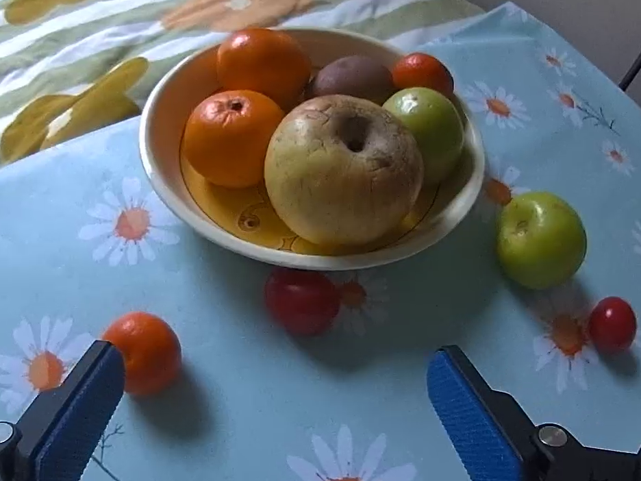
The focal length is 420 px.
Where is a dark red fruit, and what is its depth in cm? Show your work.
Position in the image: (302, 301)
Opposite edges: (264, 299), (340, 307)
Size in pixels = √((340 − 264)² + (307 − 299)²) = 76 px
Actual size ≈ 3.4 cm
Distance from the camera = focal length × actual size / size in pixels = 420 × 3.4 / 76 = 18.8 cm
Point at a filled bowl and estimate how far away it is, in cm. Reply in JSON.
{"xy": [172, 184], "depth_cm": 21.3}
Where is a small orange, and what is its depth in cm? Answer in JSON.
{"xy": [146, 352], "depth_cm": 16.2}
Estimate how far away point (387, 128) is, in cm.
18.0
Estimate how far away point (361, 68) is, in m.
0.25
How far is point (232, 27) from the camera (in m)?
0.65
